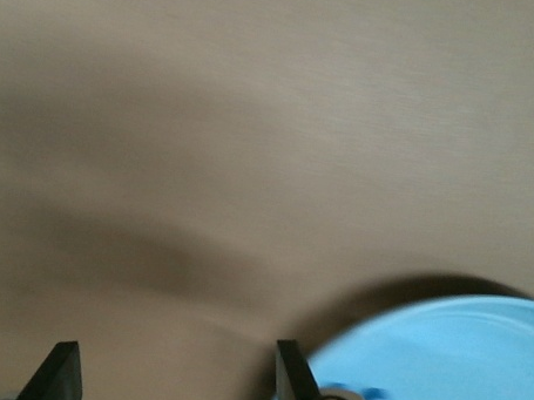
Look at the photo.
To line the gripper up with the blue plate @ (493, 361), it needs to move 149mm right.
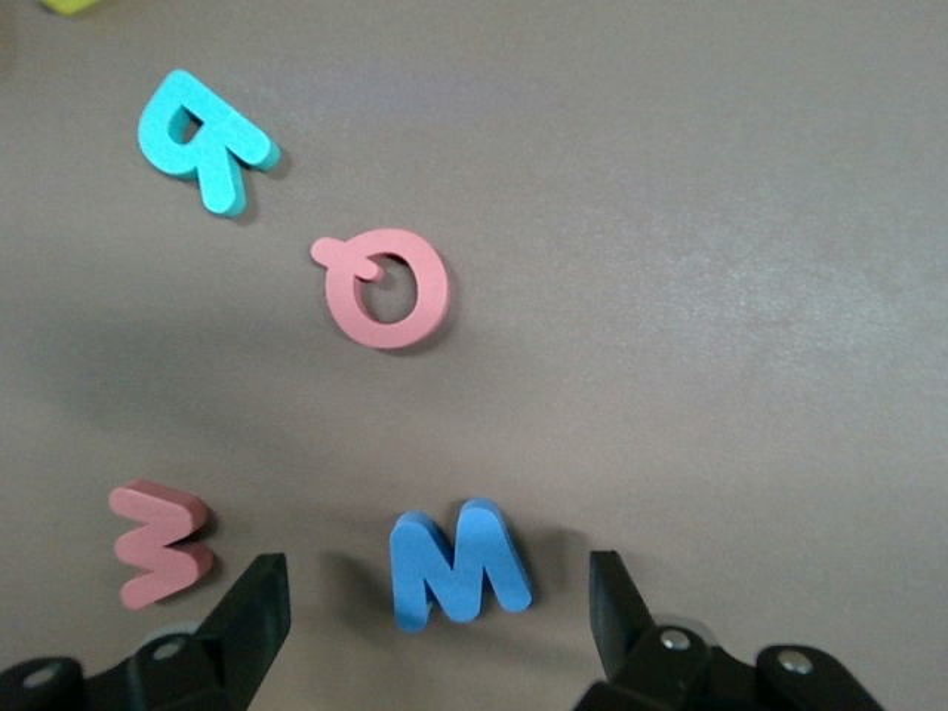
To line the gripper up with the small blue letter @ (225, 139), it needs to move 56mm left.
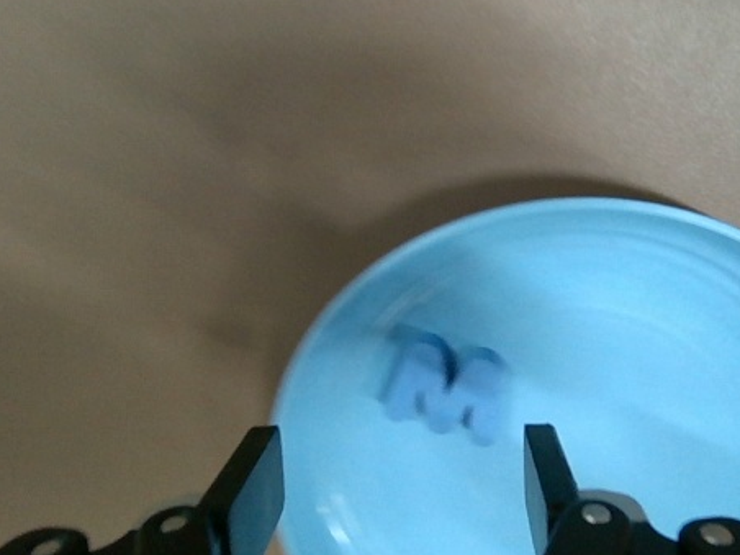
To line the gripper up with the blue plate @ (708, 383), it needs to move 96mm right.
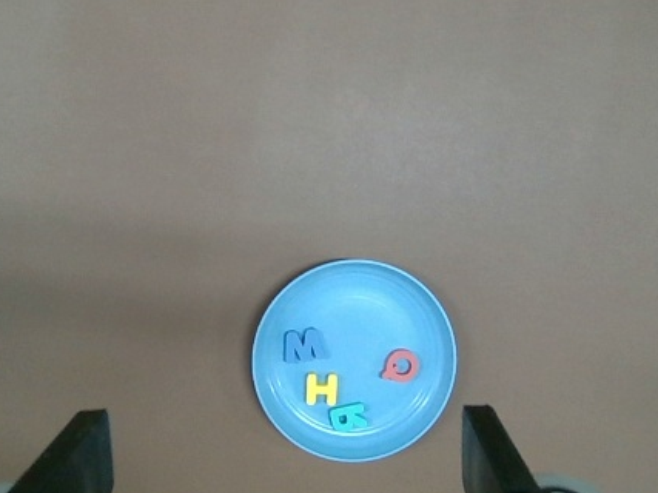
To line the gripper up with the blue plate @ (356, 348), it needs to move 44mm right.
